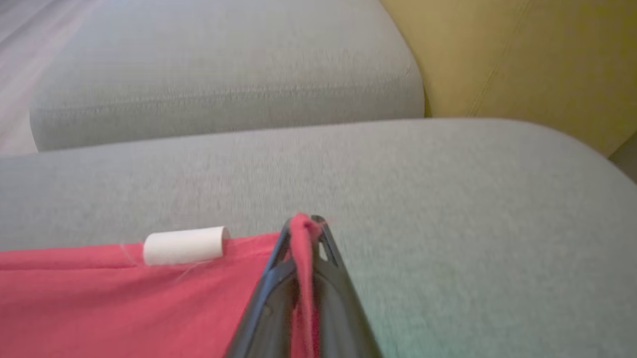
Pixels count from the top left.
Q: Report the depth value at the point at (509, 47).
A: 32.1 centimetres
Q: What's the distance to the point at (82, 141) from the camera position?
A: 34.5 centimetres
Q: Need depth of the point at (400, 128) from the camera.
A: 27.2 centimetres
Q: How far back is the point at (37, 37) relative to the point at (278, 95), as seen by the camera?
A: 91.0 centimetres
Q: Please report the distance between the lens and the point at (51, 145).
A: 34.6 centimetres
